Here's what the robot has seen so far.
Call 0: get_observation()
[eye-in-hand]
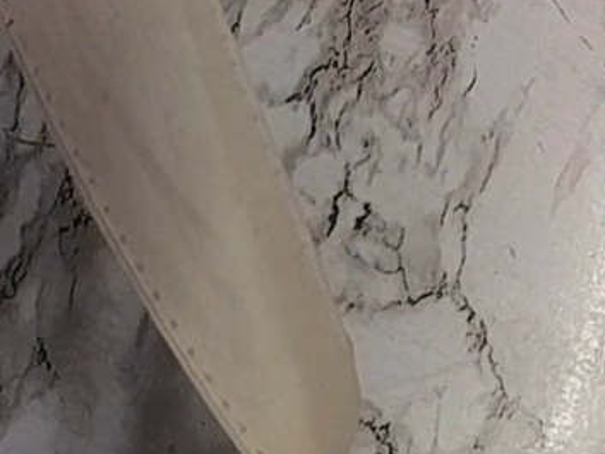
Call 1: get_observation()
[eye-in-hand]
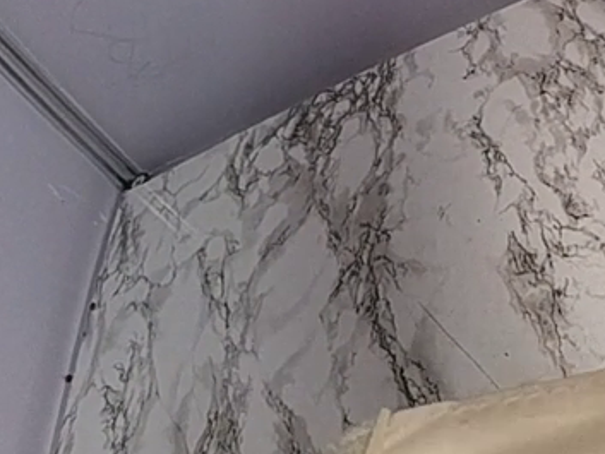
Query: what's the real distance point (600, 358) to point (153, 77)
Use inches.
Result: 25.4 inches.
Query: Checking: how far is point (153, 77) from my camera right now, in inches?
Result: 29.6 inches.
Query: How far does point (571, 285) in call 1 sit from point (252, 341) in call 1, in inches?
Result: 10.5 inches.
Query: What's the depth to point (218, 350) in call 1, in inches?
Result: 20.2 inches.
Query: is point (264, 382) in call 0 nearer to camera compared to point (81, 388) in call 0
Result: Yes.
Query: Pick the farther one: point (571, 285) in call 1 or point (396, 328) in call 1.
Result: Point (396, 328) in call 1.
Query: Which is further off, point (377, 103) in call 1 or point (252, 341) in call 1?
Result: Point (377, 103) in call 1.
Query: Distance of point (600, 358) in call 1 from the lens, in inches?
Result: 12.6 inches.
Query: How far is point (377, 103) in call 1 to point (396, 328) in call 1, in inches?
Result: 10.7 inches.
